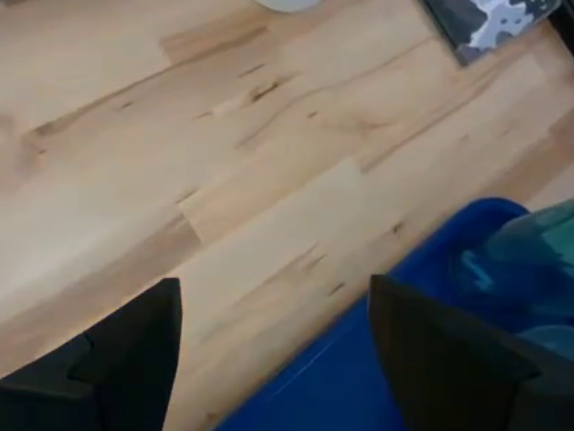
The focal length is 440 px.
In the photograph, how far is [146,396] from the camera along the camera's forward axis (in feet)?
0.246

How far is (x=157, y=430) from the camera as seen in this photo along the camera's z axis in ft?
0.274

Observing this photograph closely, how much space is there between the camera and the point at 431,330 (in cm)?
8.1

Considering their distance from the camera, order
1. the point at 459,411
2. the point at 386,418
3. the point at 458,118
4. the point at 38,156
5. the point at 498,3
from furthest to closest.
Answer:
the point at 498,3, the point at 458,118, the point at 386,418, the point at 38,156, the point at 459,411

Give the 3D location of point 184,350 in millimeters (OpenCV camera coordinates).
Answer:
(-71, 93, 294)

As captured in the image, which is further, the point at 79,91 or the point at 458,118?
the point at 458,118

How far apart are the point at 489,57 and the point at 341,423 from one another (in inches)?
15.17

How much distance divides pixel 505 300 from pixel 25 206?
364 millimetres

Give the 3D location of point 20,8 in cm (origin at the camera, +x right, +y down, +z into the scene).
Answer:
(-19.2, -15.0, 29.5)

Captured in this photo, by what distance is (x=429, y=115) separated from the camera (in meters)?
0.426

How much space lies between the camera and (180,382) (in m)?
0.288

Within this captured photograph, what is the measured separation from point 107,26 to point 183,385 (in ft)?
0.881

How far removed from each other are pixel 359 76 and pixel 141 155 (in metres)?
0.209

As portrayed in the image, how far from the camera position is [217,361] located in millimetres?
301

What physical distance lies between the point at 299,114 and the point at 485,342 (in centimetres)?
31.5

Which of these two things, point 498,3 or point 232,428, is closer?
point 232,428

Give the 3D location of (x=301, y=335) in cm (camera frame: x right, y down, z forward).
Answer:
(1.0, 8.9, 32.9)

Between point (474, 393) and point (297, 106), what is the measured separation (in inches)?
12.74

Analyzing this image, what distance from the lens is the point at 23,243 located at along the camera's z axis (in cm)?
26.7

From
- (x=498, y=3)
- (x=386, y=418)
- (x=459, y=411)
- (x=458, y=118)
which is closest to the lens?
(x=459, y=411)

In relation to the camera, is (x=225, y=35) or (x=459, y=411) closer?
(x=459, y=411)

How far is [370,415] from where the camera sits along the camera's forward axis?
0.335m

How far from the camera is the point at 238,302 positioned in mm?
316
